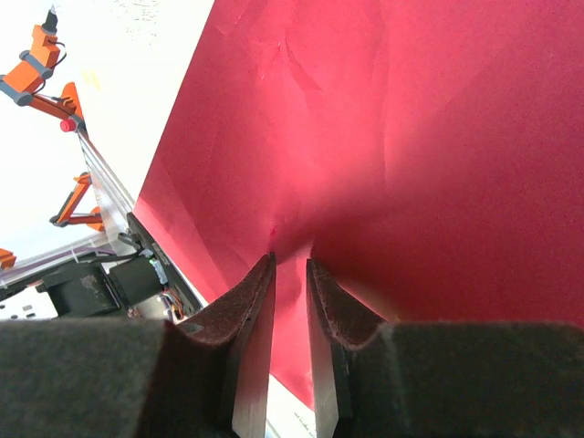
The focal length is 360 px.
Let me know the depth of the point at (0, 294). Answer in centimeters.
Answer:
I'd say 38.3 centimeters.
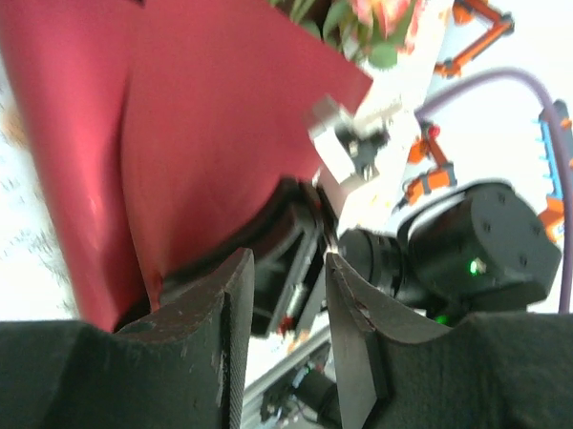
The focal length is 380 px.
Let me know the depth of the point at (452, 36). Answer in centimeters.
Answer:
I'd say 72.7 centimeters.
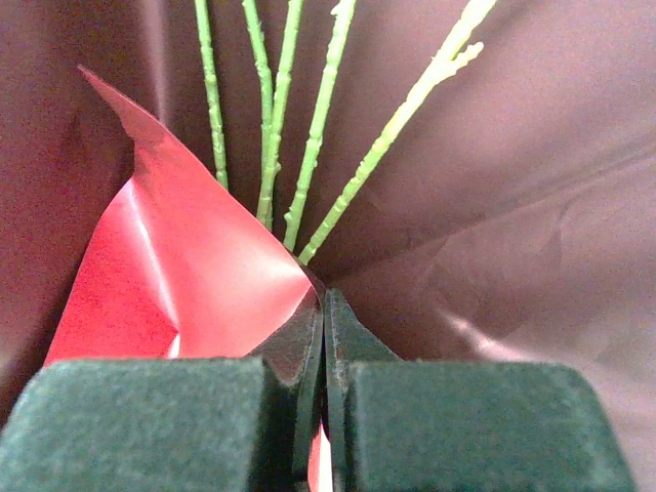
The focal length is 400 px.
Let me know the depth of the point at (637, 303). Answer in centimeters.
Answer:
I'd say 11.5 centimeters.
